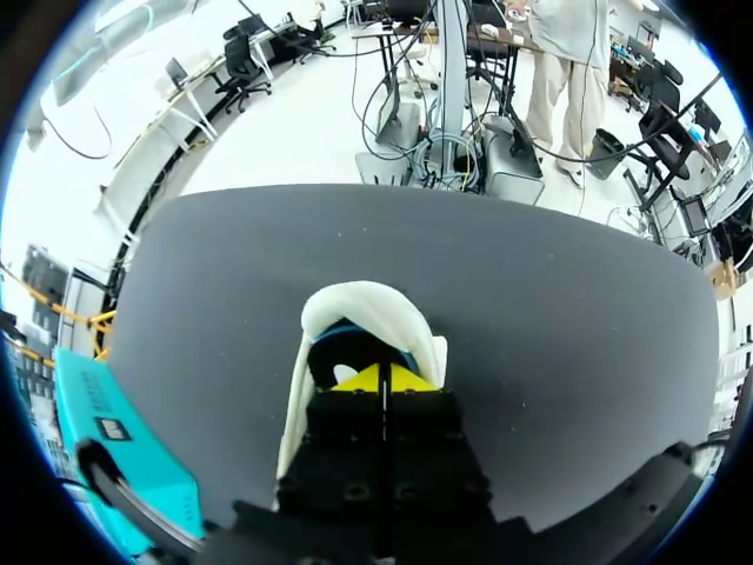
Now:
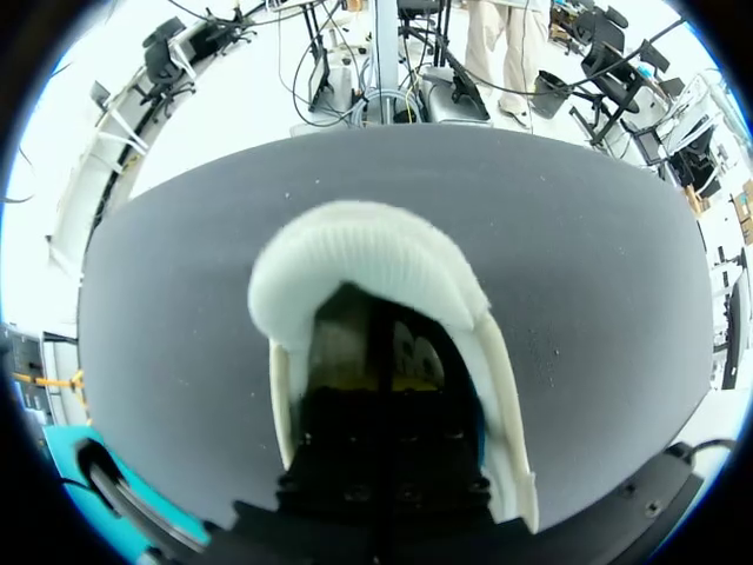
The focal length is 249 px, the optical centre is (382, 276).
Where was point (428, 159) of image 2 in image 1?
[458, 226]
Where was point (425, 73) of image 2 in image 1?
[488, 122]
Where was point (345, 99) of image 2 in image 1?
[410, 136]
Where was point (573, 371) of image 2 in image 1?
[541, 428]
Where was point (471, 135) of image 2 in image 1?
[500, 208]
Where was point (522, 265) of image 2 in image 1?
[515, 329]
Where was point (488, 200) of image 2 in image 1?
[499, 270]
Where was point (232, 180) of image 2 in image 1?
[296, 209]
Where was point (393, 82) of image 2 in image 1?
[457, 128]
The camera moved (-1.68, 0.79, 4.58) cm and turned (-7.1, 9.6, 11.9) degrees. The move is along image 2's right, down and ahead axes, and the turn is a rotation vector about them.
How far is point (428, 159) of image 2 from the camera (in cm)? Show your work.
In image 1: (458, 226)
Lens distortion: too large to triangulate
Estimated depth ≈ 18.2 cm
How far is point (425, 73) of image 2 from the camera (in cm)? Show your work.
In image 1: (488, 122)
Lens distortion: too large to triangulate
Estimated depth ≈ 76.4 cm
